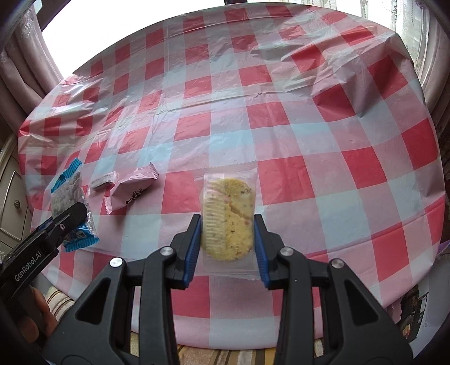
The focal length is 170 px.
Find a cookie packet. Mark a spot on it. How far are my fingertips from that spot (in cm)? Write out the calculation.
Where the fingertips would meet: pixel (229, 222), depth ≈ 12.9 cm
Cookie packet: pixel (228, 213), depth ≈ 11.2 cm
Forward = object depth − fingertip depth = 11.2 − 12.9 = -1.7 cm
Right of the fingertips ≈ -0.1 cm
Down from the fingertips ≈ -1.1 cm
Straight-line distance = √(forward² + right² + down²) = √((-1.7)² + (-0.1)² + (-1.1)²) = 2.0 cm
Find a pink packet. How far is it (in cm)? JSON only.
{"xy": [132, 191], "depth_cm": 19.3}
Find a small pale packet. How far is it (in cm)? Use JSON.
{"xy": [104, 181], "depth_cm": 21.2}
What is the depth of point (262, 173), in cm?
18.8
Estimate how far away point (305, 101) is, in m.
0.24
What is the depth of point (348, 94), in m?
0.19
